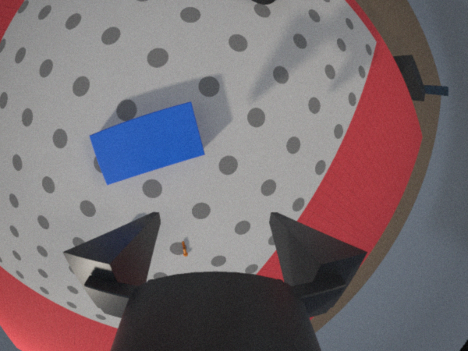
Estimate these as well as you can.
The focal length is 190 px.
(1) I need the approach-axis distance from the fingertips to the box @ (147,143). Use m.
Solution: Around 0.036 m forward.
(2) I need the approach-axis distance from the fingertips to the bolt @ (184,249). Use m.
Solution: Around 0.052 m forward.
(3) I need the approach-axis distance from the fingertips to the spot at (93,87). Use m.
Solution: Around 0.047 m forward.
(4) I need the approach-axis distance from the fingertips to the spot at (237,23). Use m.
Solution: Around 0.077 m forward.
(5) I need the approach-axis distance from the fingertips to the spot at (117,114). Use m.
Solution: Around 0.051 m forward.
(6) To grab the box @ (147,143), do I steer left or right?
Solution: Left.
